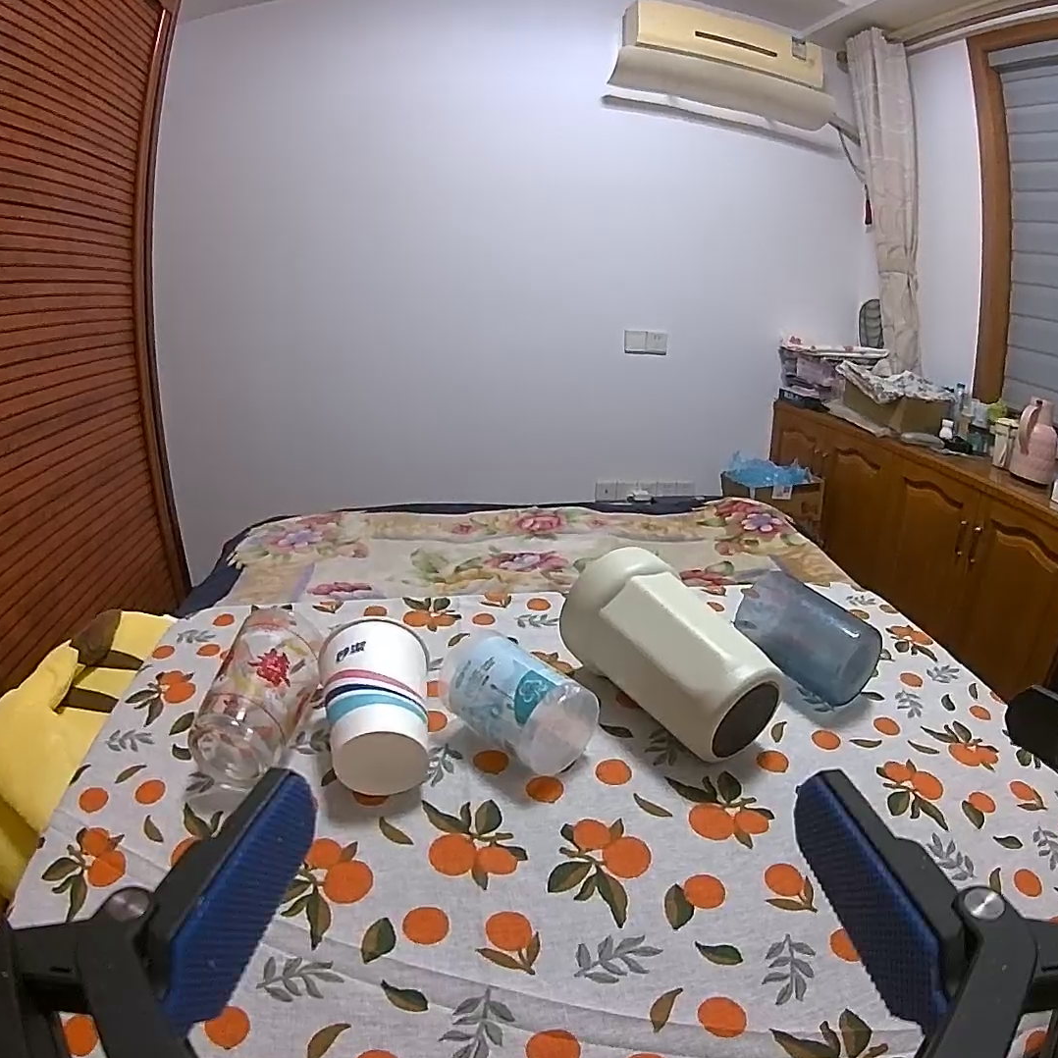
To drag the dark blue tumbler away from the light blue printed cup at column 517, row 702, should I pull it leftward in the picture?

No.

Does the dark blue tumbler come before or after the image centre in a left-to-right scan?

After.

To set a cup down as far from the wooden cabinet at column 985, row 553 as possible, which side of the image should it go on, right or left?

Left.

